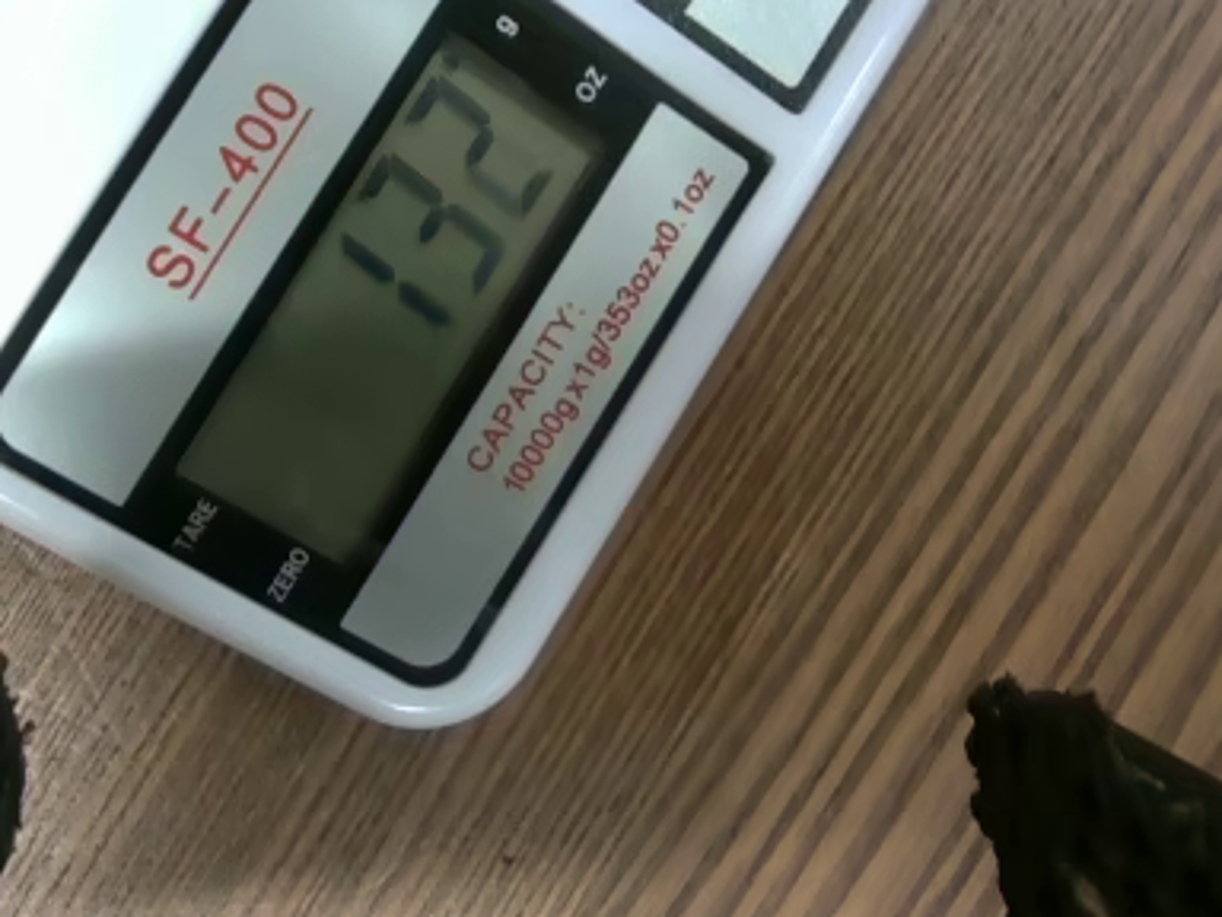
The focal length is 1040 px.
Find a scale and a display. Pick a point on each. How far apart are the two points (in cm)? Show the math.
Scale: at (243, 205), depth ≈ 10.1 cm
Display: at (319, 428), depth ≈ 10.4 cm
Difference across the image ≈ 2.3 cm
Depth difference = 10.4 - 10.1 = 0.3 cm
Total distance = √(difference across the image² + depth difference²) = √(2.3² + 0.3²) = 2.3 cm
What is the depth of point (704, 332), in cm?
11.1
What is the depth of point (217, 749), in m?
0.12
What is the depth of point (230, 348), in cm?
10.1
